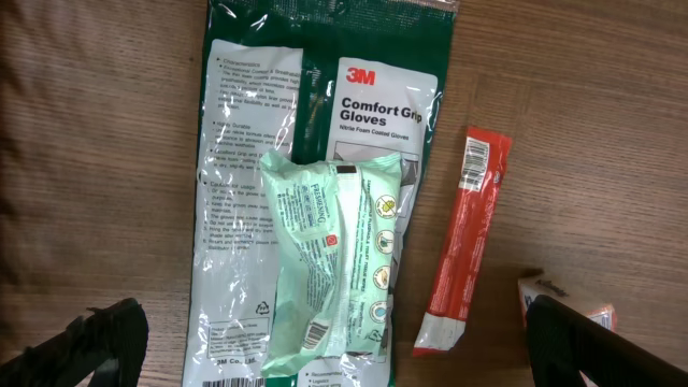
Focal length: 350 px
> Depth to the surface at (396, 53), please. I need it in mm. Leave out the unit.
201
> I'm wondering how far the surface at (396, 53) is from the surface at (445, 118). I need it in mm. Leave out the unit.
53
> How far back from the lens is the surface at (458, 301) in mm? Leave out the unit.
223
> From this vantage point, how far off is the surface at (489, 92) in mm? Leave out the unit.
224
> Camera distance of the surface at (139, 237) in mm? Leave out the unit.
209
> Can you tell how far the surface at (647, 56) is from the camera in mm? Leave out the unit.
234
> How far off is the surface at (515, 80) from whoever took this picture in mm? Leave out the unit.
225
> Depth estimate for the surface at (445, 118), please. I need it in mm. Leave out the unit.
223
